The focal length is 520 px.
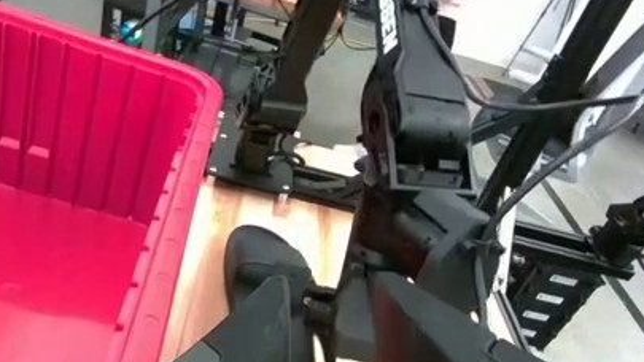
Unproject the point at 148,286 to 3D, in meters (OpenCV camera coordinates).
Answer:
(-0.096, 0.058, 0.276)

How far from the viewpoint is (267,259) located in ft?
1.895

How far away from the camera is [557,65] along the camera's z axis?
705 millimetres

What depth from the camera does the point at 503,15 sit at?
5276 millimetres

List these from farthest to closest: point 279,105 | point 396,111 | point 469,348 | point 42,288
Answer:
point 279,105, point 42,288, point 396,111, point 469,348

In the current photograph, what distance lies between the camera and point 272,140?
75.0 centimetres

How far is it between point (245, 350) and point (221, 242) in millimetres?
592

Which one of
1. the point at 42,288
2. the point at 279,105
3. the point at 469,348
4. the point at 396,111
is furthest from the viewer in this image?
the point at 279,105

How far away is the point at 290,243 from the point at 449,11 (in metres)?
1.837

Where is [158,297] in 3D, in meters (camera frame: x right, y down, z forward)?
(-0.089, 0.064, 0.272)

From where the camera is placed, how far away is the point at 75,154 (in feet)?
1.826

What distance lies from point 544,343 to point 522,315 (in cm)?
9.6

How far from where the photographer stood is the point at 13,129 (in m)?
0.538

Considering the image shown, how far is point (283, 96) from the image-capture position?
688 mm

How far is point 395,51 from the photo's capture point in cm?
41.0

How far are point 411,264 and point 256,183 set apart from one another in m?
0.430

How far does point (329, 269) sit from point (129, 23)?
2252 millimetres

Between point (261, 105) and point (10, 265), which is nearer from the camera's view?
point (10, 265)

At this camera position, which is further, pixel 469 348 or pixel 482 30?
pixel 482 30

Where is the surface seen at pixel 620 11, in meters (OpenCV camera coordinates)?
(0.363, -0.206, 0.660)

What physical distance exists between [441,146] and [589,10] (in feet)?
1.366

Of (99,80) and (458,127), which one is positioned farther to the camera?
(99,80)

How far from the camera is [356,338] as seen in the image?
390mm
